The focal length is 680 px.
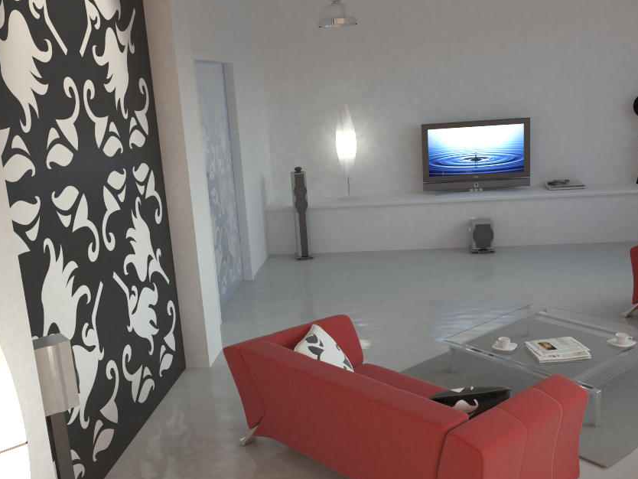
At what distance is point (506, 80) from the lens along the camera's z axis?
8809 mm

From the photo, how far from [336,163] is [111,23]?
524cm

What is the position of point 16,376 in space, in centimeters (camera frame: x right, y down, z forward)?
(-125, 57, 277)

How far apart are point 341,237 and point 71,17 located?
5.54 meters

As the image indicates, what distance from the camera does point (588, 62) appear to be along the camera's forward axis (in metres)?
8.65

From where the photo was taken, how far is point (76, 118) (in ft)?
12.5

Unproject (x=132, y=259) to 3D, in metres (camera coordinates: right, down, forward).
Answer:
(-1.25, 0.13, 4.51)

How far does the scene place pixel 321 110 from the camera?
30.1 ft

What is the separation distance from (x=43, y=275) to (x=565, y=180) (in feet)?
23.2

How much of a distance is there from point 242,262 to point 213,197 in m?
1.29

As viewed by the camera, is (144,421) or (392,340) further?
(392,340)

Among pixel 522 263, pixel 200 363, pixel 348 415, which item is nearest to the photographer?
pixel 348 415

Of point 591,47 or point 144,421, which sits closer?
point 144,421

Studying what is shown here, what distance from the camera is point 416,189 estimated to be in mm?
9264

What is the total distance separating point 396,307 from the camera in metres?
6.62

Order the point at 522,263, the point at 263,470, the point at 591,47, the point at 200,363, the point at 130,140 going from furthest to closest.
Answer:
the point at 591,47, the point at 522,263, the point at 200,363, the point at 130,140, the point at 263,470

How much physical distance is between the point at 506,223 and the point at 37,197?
21.3ft

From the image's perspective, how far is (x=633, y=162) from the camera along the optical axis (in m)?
8.86

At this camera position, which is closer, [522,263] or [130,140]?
[130,140]

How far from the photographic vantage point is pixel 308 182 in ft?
30.9

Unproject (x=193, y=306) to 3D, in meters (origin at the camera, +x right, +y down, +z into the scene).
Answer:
(-1.00, 0.53, 5.37)

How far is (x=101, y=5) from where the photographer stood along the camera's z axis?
4178 millimetres

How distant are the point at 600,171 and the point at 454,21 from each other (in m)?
2.72
